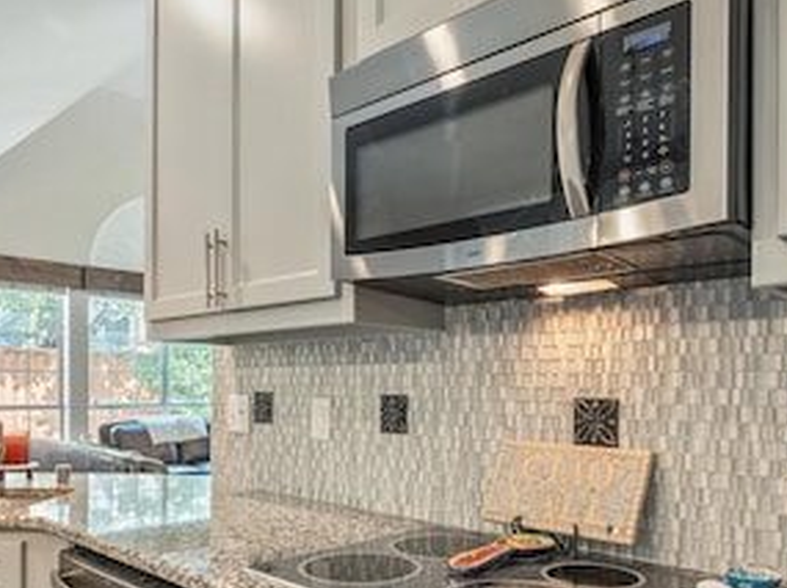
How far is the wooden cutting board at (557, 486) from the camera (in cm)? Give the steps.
Endpoints: (489, 474), (645, 500)
Physical size ≈ 29.5 cm
Size in the image = √((645 − 489)² + (500 − 474)²) = 158 px
Focal length ≈ 770 px
Distance from the camera = focal length × physical size ÷ size in the image = 770 × 29.5 ÷ 158 = 143.8 cm
